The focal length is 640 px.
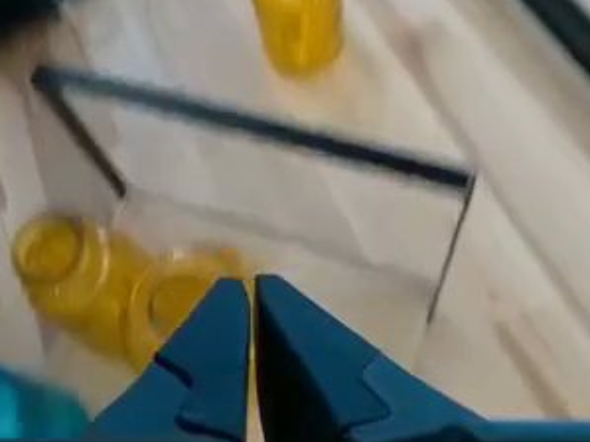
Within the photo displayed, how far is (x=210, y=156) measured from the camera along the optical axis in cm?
46.4

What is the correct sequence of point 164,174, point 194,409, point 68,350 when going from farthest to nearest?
point 164,174 > point 68,350 > point 194,409

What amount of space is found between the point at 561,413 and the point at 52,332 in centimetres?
31.2

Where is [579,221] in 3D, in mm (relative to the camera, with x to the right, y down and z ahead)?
(168, 0, 420)

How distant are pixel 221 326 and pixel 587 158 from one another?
1.321 ft

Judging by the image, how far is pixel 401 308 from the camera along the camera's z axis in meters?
0.364

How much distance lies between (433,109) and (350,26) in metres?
0.094

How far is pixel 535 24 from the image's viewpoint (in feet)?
1.564

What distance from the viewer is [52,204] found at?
46.2cm

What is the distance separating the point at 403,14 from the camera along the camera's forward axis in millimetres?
494

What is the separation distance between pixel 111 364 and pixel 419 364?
0.590ft

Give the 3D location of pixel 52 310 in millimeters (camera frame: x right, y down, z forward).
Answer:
(-112, 42, 285)

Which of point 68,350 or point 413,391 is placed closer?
point 413,391

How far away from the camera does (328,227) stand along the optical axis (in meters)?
0.434

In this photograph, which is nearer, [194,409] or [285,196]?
[194,409]

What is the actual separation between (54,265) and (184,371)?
0.747 feet

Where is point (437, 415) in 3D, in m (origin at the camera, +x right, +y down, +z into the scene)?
(0.013, 0.018, 0.065)

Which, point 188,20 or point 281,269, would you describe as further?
point 188,20

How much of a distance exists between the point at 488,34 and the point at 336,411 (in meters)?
0.460

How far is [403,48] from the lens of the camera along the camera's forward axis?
0.482 meters

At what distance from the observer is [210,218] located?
39.4cm

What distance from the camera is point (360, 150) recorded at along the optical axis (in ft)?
0.821

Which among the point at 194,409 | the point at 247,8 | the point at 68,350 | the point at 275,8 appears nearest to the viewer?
the point at 194,409
